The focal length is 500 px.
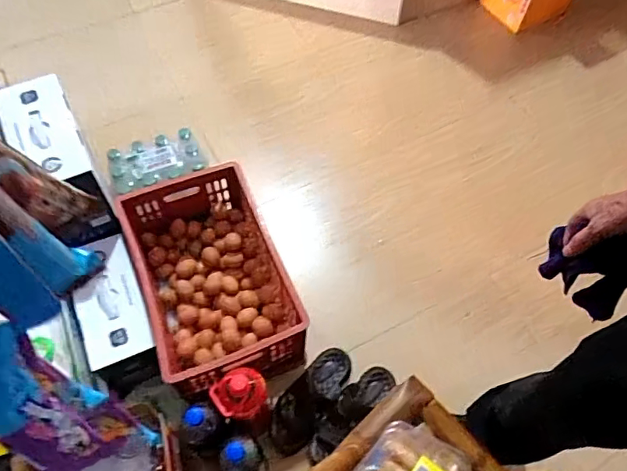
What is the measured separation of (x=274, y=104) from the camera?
1425 millimetres

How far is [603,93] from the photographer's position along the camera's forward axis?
4.936 feet

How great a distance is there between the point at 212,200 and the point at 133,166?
0.193 meters

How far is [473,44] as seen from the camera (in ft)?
4.979

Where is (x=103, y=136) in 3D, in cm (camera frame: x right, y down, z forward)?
(-61.4, -28.8, 147.3)

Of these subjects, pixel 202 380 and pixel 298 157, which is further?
pixel 298 157

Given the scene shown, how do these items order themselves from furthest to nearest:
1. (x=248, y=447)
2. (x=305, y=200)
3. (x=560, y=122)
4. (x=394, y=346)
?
1. (x=560, y=122)
2. (x=305, y=200)
3. (x=394, y=346)
4. (x=248, y=447)

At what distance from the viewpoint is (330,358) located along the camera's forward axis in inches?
45.99

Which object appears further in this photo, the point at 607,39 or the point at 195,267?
the point at 607,39

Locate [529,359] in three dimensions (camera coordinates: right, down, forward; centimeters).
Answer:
(50.1, 28.7, 116.0)

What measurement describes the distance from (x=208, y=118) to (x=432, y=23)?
0.723 metres

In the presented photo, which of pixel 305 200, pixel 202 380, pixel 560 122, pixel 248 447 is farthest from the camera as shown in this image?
pixel 560 122

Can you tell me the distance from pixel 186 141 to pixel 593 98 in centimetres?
120.1

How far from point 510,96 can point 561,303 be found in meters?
0.645

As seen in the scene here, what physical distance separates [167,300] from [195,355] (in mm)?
156

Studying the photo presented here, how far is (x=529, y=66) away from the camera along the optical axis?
1526 mm

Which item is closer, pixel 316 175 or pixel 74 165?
pixel 74 165

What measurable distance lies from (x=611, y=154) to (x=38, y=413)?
5.383 feet

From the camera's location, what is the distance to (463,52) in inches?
59.64

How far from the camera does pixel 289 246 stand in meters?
1.295

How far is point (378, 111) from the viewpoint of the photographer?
56.49 inches

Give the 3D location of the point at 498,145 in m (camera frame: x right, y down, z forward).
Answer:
(0.541, -0.263, 1.458)

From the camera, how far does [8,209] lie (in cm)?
16.6
